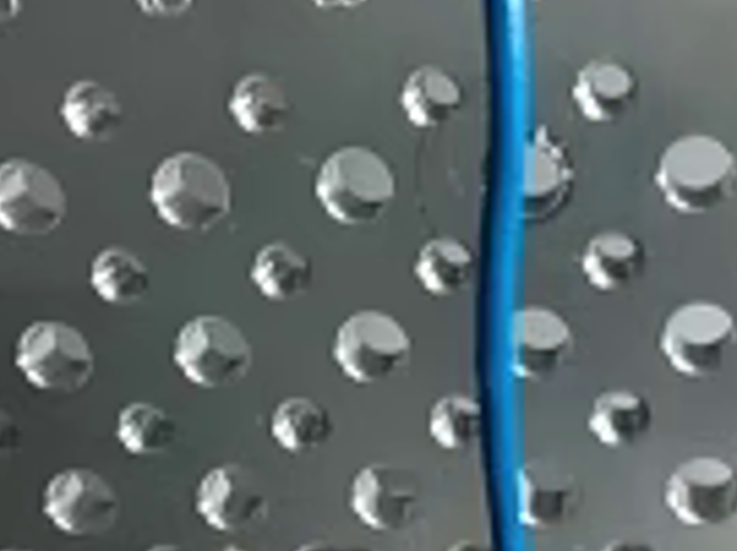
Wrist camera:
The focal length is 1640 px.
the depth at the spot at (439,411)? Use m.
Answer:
0.203
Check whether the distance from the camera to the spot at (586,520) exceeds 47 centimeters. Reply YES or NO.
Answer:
NO.
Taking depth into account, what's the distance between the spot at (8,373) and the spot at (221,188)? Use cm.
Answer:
3.8
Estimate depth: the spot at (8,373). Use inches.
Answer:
8.3
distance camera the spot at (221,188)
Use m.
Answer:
0.199
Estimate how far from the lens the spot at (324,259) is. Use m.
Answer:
0.199
